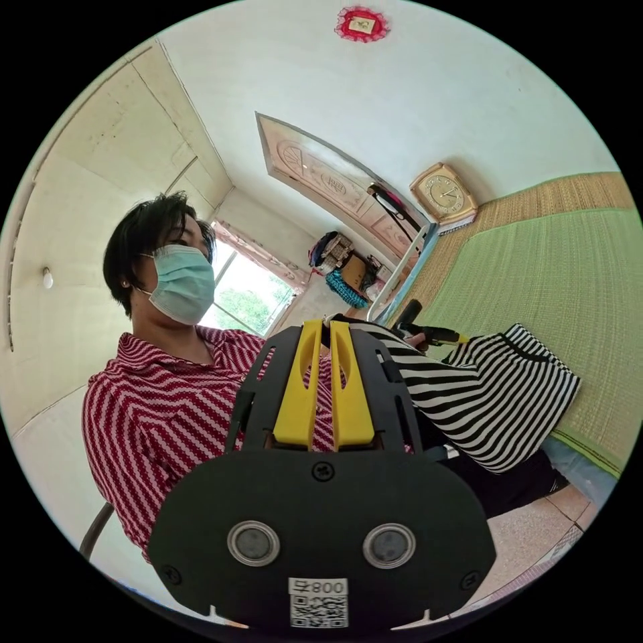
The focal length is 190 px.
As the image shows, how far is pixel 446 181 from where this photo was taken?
805 millimetres

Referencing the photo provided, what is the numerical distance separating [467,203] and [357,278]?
2.050 metres

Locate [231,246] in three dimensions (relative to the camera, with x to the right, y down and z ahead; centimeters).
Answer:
(-177.0, -153.8, 313.9)

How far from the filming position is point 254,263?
10.788 feet

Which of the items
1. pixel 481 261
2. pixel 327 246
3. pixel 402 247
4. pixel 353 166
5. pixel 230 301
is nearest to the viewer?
pixel 481 261

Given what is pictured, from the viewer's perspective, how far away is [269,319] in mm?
3800

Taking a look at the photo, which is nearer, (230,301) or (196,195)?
(196,195)

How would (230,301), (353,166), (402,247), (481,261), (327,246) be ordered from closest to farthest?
(481,261), (353,166), (402,247), (327,246), (230,301)

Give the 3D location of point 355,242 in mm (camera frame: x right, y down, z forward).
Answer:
(475, -1242, 2591)

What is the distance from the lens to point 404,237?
1845mm

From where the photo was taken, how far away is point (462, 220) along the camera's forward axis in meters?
0.923

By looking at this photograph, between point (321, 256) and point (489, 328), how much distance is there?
2371 millimetres

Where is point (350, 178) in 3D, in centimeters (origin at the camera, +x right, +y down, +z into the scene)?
(25.3, -139.9, 143.6)

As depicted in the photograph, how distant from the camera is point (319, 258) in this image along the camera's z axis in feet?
8.494

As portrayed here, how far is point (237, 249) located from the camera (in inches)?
124.91

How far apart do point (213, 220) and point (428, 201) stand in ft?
12.091

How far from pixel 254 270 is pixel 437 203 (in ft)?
11.093

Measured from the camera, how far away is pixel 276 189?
234.2 cm

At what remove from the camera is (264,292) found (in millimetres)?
3651

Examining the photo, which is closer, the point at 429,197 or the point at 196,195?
the point at 429,197

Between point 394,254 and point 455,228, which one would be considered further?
point 394,254

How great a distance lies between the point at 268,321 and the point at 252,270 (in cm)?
111.1

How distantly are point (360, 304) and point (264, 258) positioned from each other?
1934 mm
